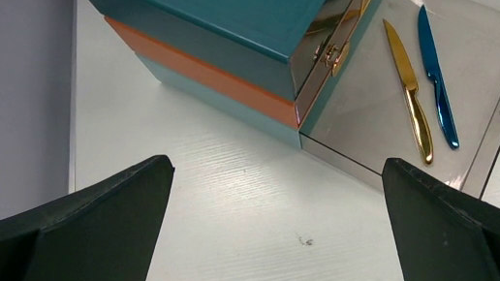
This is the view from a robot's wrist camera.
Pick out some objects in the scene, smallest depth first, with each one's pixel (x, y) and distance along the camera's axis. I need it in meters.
1. gold knife: [420, 125], 0.484 m
2. blue knife: [431, 65], 0.508 m

